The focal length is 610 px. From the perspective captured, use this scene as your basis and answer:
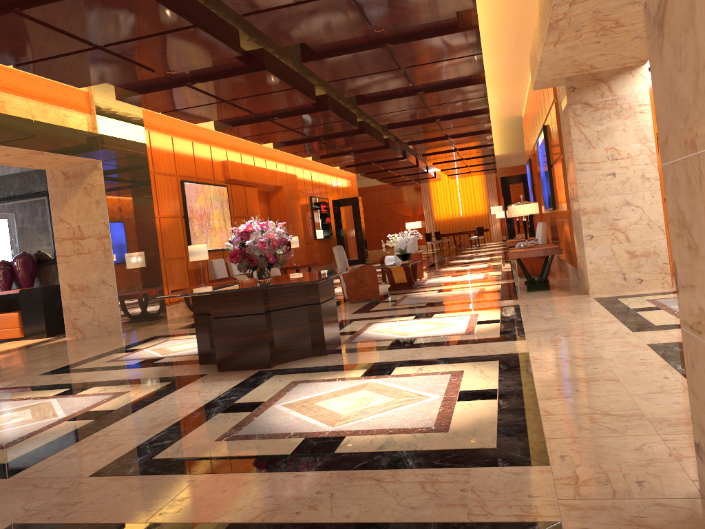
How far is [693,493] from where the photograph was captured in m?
2.21

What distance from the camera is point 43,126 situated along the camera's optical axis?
8406mm

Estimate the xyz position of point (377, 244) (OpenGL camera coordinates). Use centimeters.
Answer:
(137, -26, -3338)

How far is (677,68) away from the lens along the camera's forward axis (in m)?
1.92

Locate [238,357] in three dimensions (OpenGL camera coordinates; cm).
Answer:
(-102, -105, -548)

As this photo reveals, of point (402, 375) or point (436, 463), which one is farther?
point (402, 375)

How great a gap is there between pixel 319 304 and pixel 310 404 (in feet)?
5.70

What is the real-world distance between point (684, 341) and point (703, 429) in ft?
1.01

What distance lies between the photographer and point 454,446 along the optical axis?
9.72ft

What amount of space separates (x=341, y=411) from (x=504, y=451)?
1244 millimetres

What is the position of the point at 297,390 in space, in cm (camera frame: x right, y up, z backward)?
(-40, -110, -449)

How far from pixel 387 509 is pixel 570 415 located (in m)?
1.32

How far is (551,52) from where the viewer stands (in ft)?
20.8

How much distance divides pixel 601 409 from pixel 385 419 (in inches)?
46.4

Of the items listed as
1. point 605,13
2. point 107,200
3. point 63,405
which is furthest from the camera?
point 107,200

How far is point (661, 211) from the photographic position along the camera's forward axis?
739 centimetres

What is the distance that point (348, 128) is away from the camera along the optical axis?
12.4 m

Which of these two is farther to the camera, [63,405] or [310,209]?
[310,209]

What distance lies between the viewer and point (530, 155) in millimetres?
16311

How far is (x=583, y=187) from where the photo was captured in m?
7.59

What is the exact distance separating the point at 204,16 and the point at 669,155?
516 cm

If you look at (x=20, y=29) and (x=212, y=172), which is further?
(x=212, y=172)

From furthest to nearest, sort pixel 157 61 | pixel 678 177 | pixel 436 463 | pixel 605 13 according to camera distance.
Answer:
pixel 157 61 > pixel 605 13 > pixel 436 463 > pixel 678 177
